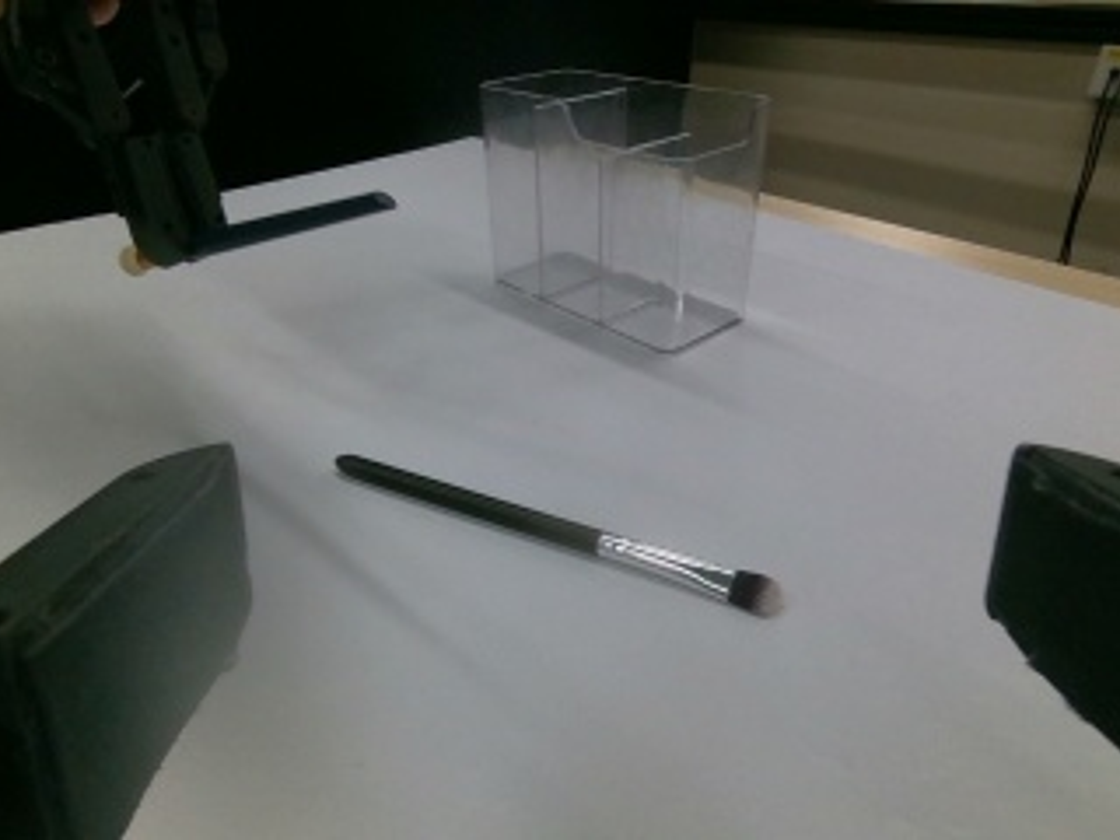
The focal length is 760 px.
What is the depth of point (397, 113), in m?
1.039
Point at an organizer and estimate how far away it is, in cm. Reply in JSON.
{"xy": [624, 155], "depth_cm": 30.6}
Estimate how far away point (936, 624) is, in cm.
20.2
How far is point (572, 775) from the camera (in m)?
0.169
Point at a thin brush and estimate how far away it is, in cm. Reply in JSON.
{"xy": [750, 589], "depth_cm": 20.8}
